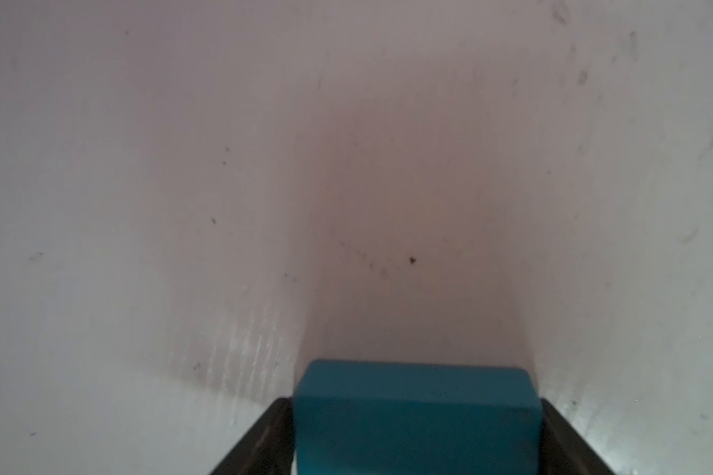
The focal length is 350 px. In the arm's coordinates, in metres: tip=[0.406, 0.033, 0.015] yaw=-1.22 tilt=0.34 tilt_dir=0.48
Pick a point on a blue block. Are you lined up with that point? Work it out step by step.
Blue block: pixel (416, 456)
Going straight down, the gripper lands at: (407, 419)
Gap right in the picture ≈ 0.002 m
Gap up in the picture ≈ 0.000 m
Picture right, in the arm's axes = (cos(yaw), sin(yaw)) = (cos(-1.22), sin(-1.22)) = (0.344, -0.939)
Picture up, in the arm's axes = (-sin(yaw), cos(yaw)) = (0.939, 0.344)
Move = gap right × picture right + gap up × picture up = 0.002 × (0.344, -0.939) + 0.000 × (0.939, 0.344) = (0.001, -0.002) m
Target = tip + move = (0.406, 0.033) + (0.001, -0.002) = (0.407, 0.031) m
Distance to move = √(0.001² + (-0.002)²) = 0.002 m
Lined up (within 0.02 m)? 0.002 < 0.02, so yes
